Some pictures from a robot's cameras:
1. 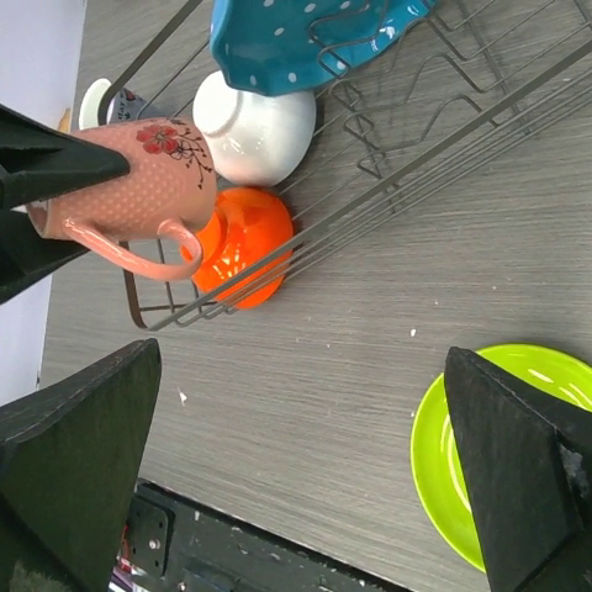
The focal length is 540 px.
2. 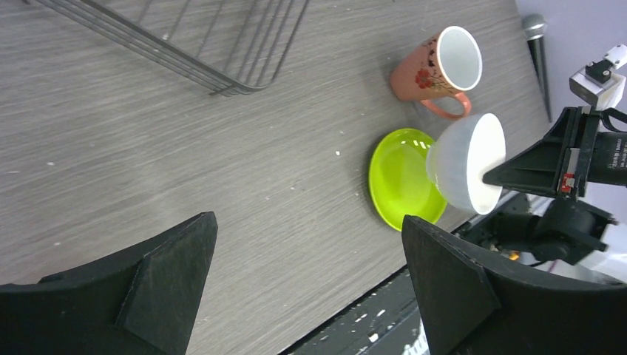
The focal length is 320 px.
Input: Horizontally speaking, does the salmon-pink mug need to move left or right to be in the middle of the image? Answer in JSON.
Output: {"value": "left"}
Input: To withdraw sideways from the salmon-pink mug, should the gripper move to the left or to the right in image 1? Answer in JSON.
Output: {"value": "right"}
